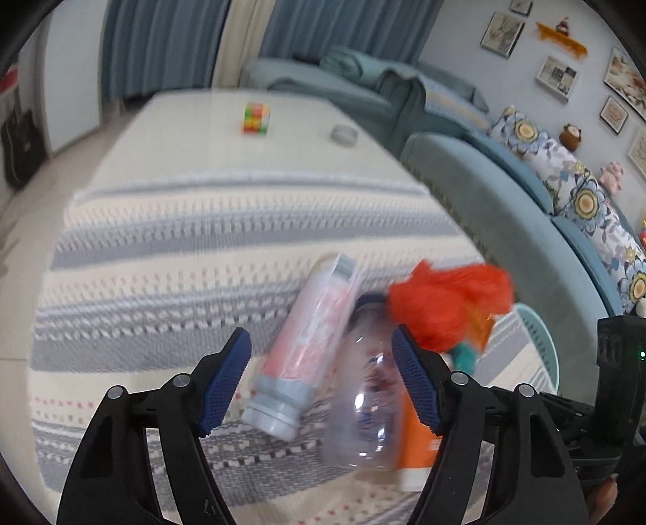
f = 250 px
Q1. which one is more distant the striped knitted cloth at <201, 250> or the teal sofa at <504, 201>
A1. The teal sofa.

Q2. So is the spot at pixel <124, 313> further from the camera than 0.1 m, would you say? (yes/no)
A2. Yes.

